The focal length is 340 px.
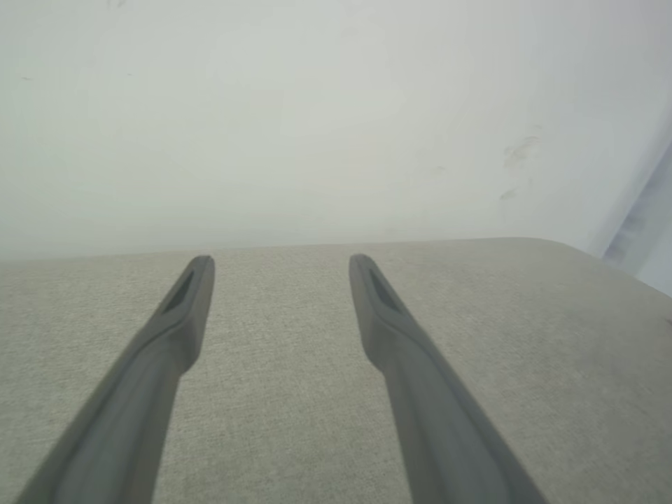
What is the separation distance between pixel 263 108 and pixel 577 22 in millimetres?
581

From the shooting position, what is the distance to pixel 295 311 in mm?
305

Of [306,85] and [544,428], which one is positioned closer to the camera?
[544,428]

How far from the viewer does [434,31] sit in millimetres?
529

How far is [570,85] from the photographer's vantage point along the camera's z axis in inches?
27.01

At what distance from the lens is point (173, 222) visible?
1.670 feet

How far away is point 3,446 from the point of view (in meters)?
0.160

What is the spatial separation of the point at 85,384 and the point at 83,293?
0.112 m

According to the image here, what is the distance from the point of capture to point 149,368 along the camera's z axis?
0.208 feet

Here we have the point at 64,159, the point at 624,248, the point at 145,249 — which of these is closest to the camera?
the point at 64,159

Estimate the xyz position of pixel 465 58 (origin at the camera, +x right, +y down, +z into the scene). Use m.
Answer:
(0.210, -0.317, 0.571)

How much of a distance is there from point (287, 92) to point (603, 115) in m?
0.692

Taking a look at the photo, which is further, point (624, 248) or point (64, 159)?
point (624, 248)

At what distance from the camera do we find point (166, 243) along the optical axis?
52.1 centimetres

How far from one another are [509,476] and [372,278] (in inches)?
1.99

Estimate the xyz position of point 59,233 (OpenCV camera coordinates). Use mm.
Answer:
(-400, -26, 447)

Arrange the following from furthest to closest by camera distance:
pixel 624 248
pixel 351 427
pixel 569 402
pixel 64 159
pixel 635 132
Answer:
pixel 624 248
pixel 635 132
pixel 64 159
pixel 569 402
pixel 351 427

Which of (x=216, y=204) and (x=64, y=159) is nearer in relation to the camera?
(x=64, y=159)

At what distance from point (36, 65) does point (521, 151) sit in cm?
81.3

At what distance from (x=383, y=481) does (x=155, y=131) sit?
0.466 metres

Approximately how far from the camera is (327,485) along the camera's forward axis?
186mm

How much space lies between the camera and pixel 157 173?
465 millimetres

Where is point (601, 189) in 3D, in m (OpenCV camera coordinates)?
(0.641, -0.153, 0.888)
